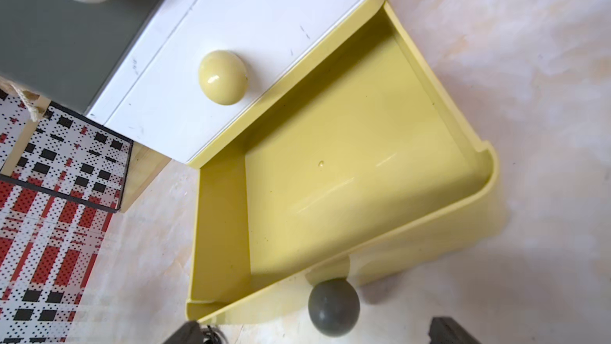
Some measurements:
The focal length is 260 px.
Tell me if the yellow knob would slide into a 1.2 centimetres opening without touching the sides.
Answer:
no
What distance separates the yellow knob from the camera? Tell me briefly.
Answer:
Somewhere near 15 centimetres.
